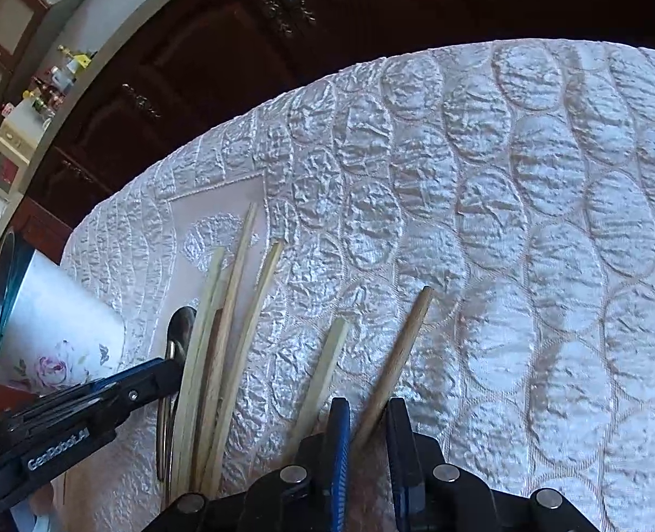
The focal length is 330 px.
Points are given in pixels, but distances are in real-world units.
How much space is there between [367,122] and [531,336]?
121 millimetres

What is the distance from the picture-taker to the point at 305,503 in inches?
2.49

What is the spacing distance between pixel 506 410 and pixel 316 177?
138 mm

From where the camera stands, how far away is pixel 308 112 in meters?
0.17

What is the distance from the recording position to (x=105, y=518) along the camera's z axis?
0.16 m

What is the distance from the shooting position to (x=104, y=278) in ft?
1.00

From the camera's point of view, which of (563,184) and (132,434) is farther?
(132,434)

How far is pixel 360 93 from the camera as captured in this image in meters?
0.15

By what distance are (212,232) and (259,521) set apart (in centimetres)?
19.1

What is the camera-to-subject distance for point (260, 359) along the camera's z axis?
0.15 m

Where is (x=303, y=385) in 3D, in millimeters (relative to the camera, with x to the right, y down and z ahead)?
(-11, 51, 136)

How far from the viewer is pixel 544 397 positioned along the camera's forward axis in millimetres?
88

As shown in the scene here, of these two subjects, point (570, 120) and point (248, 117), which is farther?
point (248, 117)

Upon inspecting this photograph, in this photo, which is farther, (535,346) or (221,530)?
(535,346)

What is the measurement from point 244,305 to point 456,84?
0.15m

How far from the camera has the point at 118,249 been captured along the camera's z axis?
291 mm

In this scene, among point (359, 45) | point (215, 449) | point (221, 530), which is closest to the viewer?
point (221, 530)

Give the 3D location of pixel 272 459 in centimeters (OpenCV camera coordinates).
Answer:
(-2.5, 8.1, 12.4)

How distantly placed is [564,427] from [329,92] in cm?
18.5

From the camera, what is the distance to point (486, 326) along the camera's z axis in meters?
0.11

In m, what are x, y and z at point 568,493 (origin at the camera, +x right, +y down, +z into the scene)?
(0.075, 0.068, 0.065)

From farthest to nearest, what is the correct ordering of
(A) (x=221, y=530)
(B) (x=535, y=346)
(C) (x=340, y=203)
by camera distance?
(C) (x=340, y=203) → (B) (x=535, y=346) → (A) (x=221, y=530)

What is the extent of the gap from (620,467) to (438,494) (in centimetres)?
6.9
